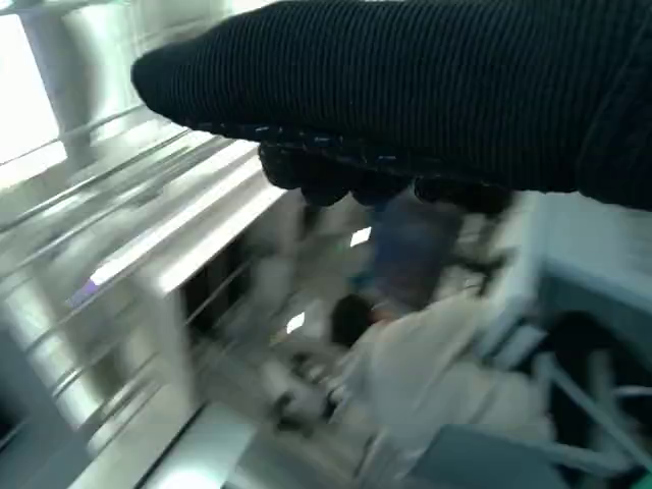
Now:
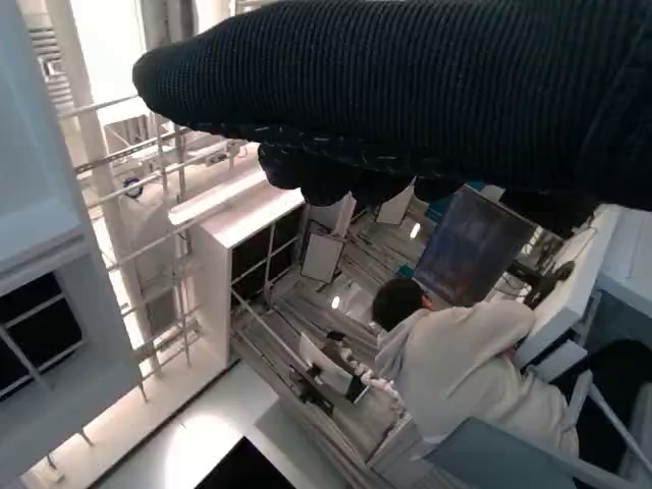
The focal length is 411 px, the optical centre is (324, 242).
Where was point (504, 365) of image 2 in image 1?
[469, 363]
